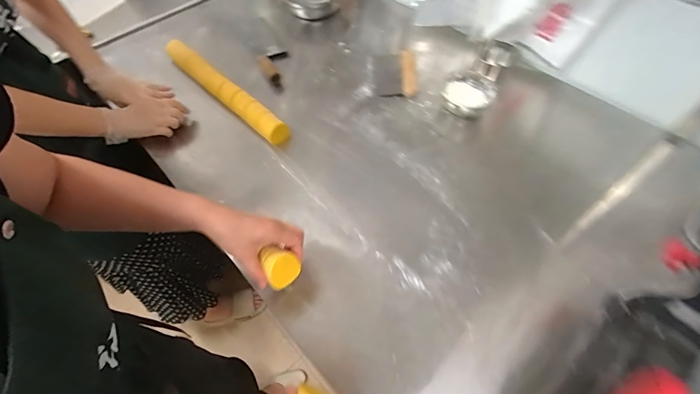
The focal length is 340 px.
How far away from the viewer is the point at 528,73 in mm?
806

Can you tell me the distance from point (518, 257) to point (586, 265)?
125mm

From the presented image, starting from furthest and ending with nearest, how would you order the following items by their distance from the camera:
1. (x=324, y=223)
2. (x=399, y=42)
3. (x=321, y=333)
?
(x=399, y=42) > (x=324, y=223) > (x=321, y=333)

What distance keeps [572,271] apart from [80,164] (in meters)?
0.82

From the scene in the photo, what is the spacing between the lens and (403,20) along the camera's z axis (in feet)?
3.26

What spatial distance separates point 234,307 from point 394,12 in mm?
1187

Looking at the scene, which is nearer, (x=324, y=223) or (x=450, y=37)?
(x=324, y=223)

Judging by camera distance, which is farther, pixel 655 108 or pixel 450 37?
pixel 450 37

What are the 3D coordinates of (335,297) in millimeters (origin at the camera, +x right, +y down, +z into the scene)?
(-23, 161, 544)

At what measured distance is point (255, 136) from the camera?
28.98 inches

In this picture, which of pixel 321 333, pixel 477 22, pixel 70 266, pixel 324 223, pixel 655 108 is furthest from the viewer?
pixel 477 22

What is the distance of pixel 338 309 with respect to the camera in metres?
0.53

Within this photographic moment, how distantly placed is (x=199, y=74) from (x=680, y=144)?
1040 mm

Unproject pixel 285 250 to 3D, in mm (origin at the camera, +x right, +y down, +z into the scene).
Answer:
(-90, 75, 475)

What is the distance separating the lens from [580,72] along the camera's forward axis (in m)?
0.75

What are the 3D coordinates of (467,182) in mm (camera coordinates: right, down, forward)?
(225, -27, 650)

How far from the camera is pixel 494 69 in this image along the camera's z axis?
0.78m

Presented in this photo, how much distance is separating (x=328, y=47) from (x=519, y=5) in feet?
1.57

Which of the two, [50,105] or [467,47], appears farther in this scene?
[467,47]

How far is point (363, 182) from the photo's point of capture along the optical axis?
0.67 m

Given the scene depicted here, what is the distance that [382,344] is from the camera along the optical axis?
505 mm

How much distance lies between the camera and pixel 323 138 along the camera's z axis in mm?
725

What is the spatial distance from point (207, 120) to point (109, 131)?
0.621ft
